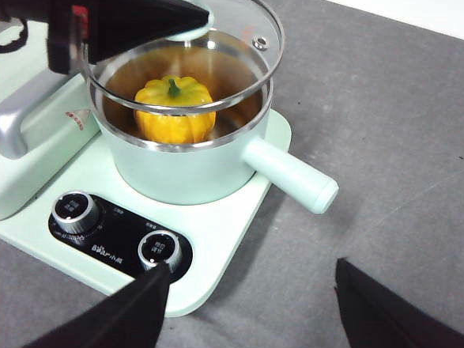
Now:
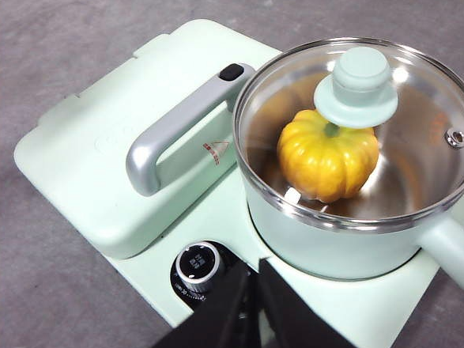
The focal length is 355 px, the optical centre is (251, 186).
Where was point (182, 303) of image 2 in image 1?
[63, 245]
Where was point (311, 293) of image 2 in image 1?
[176, 217]
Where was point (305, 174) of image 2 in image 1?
[158, 127]
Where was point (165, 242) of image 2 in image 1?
[39, 201]
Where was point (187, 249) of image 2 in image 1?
[61, 198]
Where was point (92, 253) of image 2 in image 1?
out of view
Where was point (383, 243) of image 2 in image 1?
[215, 158]
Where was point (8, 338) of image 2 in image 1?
out of view
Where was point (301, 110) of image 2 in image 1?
[150, 80]
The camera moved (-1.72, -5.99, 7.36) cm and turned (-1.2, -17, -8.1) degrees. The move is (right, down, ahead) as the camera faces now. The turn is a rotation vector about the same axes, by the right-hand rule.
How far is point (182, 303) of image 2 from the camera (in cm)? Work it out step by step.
Same point in image 1: (63, 245)
Lens distortion: small
Without the rotation = (63, 245) rotated by (1.2, 17, 8.1) degrees = (178, 214)
Disparity in y = 214 - 303 = -89 px
Pixels from centre = 214 - 186 = 28 px
Depth = (focal length × move down - pixels from centre × move ahead) / disparity = (355 × (-5.99) - 28 × 7.36) / (-89) = (-2126.45 - 206.08) / (-89) = -2332.53 / (-89) = 26.2 cm
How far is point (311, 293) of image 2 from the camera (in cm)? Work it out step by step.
Same point in image 1: (176, 217)
Lens distortion: small
Without the rotation = (176, 217) rotated by (1.2, 17, 8.1) degrees = (279, 206)
Disparity in y = 206 - 293 = -87 px
Pixels from centre = 206 - 186 = 20 px
Depth = (focal length × move down - pixels from centre × move ahead) / disparity = (355 × (-5.99) - 20 × 7.36) / (-87) = (-2126.45 - 147.2) / (-87) = -2273.65 / (-87) = 26.1 cm
